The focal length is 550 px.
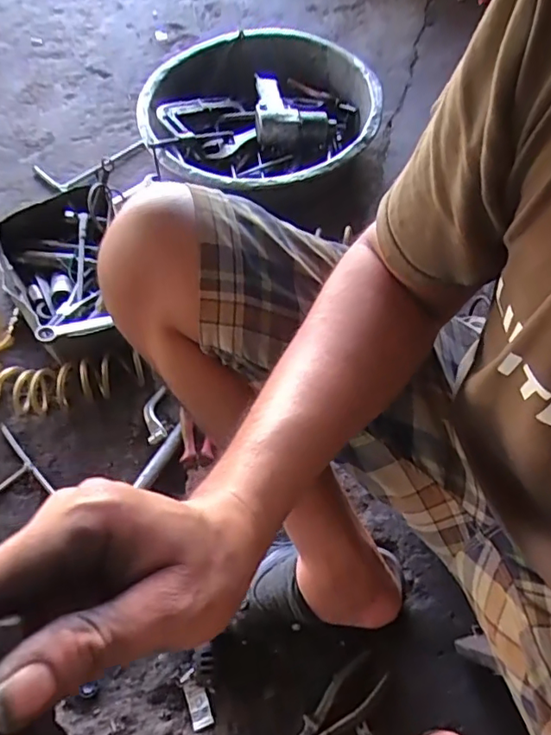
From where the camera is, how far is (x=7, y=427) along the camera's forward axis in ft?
2.73

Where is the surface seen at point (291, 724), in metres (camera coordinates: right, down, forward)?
(0.019, 0.431, 0.662)

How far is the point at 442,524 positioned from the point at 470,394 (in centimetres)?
17.2

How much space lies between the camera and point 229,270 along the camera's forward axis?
0.43 m

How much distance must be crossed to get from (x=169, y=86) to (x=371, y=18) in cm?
61.5

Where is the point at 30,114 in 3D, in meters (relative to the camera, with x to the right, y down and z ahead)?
(-0.546, -0.564, 1.221)

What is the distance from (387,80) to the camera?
4.067 feet

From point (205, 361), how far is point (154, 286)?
76mm

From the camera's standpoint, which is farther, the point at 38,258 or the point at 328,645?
the point at 38,258

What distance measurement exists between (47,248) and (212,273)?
665 millimetres

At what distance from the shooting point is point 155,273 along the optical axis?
0.44 metres

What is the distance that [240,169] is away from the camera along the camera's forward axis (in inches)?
43.36

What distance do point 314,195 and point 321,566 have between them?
65.2cm

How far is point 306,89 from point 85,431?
819mm

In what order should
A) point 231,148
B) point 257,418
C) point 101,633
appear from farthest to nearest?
point 231,148 > point 257,418 > point 101,633

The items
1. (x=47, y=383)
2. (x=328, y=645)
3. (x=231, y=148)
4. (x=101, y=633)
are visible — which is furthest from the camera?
(x=231, y=148)

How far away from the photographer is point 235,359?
18.04 inches

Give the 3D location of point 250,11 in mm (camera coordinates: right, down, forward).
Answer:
(-68, -947, 1459)

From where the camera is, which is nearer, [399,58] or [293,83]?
[293,83]

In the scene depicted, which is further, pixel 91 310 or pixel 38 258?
pixel 38 258

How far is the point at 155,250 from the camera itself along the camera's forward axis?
0.44m

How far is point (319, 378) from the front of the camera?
34.1 centimetres

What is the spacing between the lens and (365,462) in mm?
473
